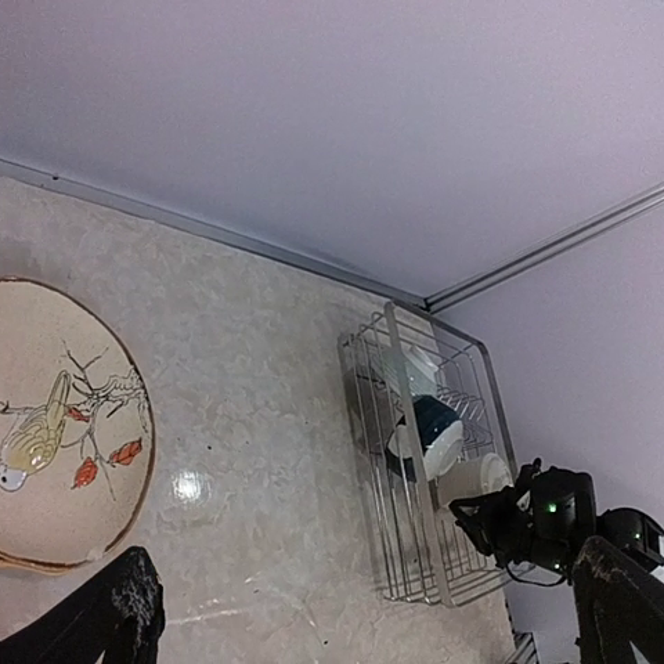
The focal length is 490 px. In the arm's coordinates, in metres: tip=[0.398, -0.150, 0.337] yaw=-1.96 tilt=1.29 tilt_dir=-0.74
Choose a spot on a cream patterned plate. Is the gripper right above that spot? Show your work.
Cream patterned plate: pixel (35, 421)
Where the gripper would land: (17, 589)
Offset right in the picture ≈ -0.029 m (as if seen from straight overhead; perspective puts the point's pixel right of the landing spot)
Offset up in the picture ≈ 0.110 m
Picture right, in the arm's axes = (cos(yaw), sin(yaw)) = (cos(-1.96), sin(-1.96)) = (-0.379, -0.925)
Picture up, in the arm's axes = (-sin(yaw), cos(yaw)) = (0.925, -0.379)
Move = offset right · picture right + offset up · picture up = -0.029 · (-0.379, -0.925) + 0.110 · (0.925, -0.379) = (0.113, -0.015) m
Target = tip + move = (0.398, -0.150) + (0.113, -0.015) = (0.511, -0.165) m
Length of the move = √(0.113² + (-0.015)²) = 0.114 m
Lined up (within 0.02 m)? 0.114 ≥ 0.02, so no
